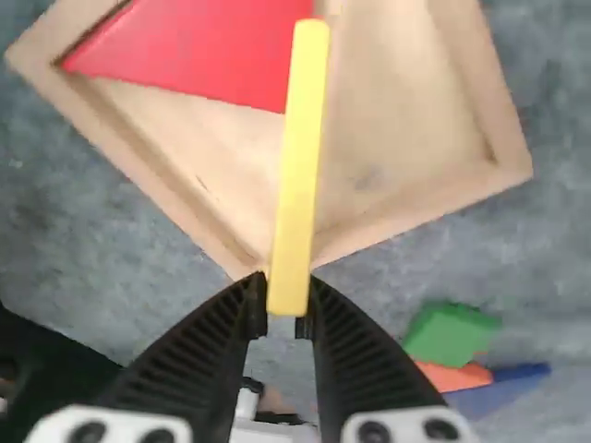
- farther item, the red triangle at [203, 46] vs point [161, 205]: Point [161, 205]
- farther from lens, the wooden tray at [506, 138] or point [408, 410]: The wooden tray at [506, 138]
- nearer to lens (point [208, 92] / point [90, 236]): Point [208, 92]
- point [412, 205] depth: 167 mm
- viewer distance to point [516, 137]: 149 mm
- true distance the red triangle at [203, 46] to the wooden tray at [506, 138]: 108 mm
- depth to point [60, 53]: 132 mm
